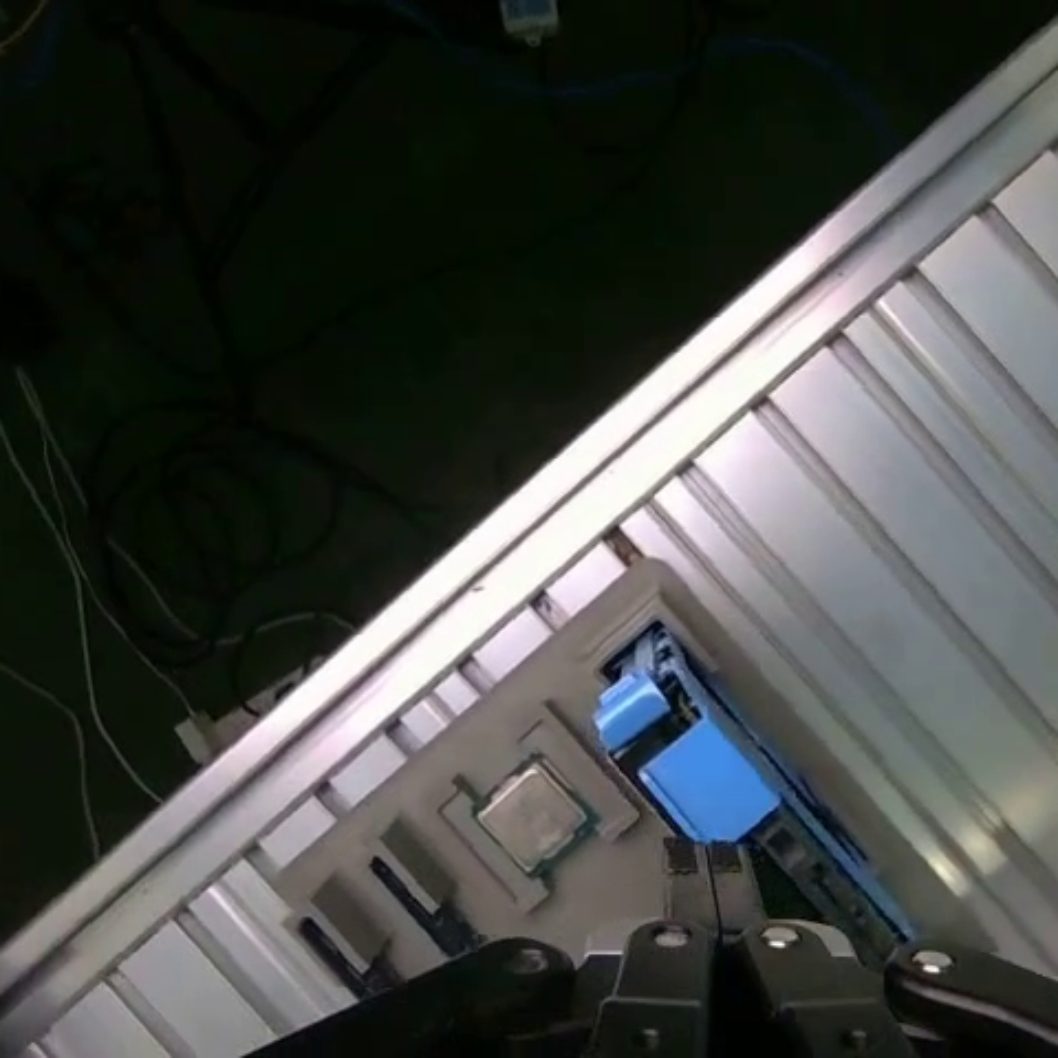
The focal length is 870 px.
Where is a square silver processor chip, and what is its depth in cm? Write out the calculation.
Location: (530, 814)
Edge pixels: (503, 785), (563, 850)
Size in pixels = sqrt((563 - 503)^2 + (850 - 785)^2) = 88 px
Physical size: about 3.5 cm
Depth = focal length * physical size / size in pixels = 870 * 3.5 / 88 = 34.6 cm
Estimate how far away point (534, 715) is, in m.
0.337
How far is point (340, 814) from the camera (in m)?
0.357
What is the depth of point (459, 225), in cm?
117.4
